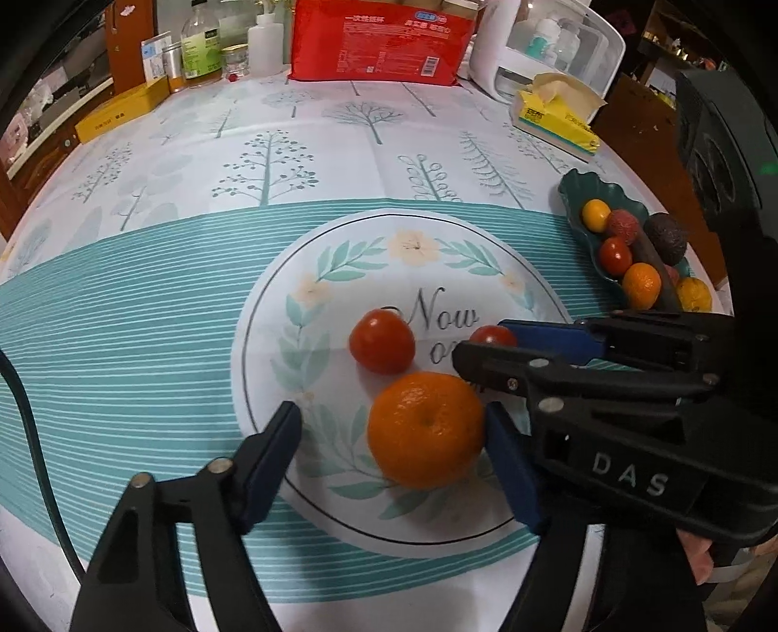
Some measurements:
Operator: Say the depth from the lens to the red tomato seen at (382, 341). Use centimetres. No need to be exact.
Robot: 12 centimetres.
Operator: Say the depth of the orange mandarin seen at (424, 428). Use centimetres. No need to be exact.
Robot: 10 centimetres.
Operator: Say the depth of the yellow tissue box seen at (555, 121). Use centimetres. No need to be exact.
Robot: 30 centimetres.
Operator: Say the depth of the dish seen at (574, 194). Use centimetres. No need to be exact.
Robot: 23 centimetres.
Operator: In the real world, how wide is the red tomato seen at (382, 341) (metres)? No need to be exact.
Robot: 0.03 metres.
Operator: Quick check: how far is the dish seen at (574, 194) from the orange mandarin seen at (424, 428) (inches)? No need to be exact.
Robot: 11 inches.
